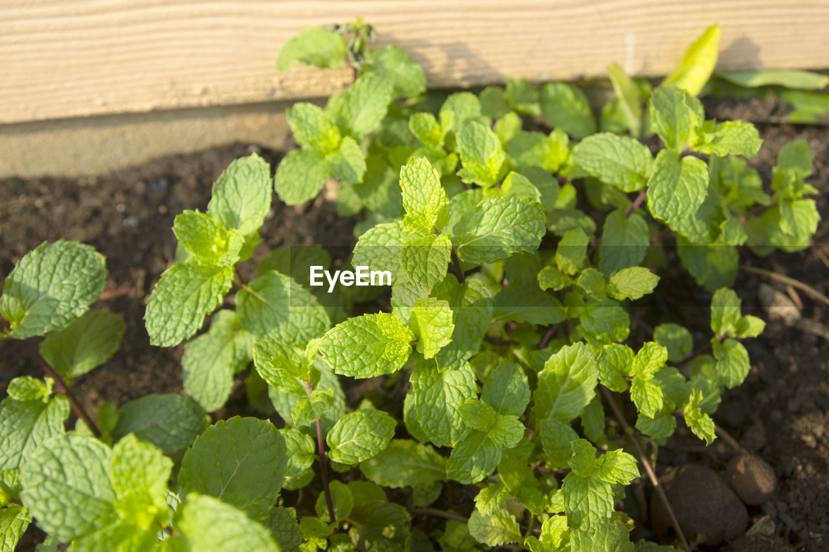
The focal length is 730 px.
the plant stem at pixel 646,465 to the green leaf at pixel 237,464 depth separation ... 6.1 cm
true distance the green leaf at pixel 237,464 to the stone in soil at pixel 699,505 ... 19.4 cm
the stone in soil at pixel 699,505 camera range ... 30.8 cm
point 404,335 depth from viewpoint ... 27.7 cm
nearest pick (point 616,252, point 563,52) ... Point 616,252
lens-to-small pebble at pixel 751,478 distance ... 31.8 cm
